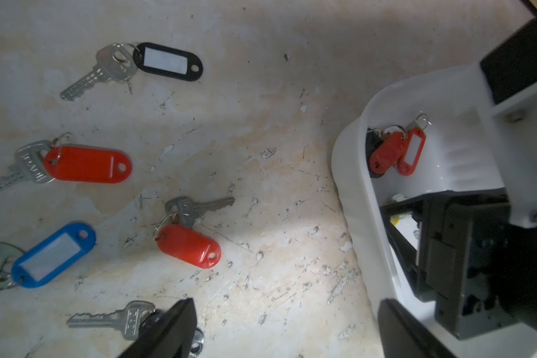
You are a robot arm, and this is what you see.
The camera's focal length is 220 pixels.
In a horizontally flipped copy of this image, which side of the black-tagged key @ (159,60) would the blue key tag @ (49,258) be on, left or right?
right

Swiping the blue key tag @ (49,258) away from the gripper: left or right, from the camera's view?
left

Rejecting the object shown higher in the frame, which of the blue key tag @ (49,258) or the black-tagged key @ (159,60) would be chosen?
the blue key tag

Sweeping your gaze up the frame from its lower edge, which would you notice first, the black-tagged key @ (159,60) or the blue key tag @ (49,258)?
the blue key tag

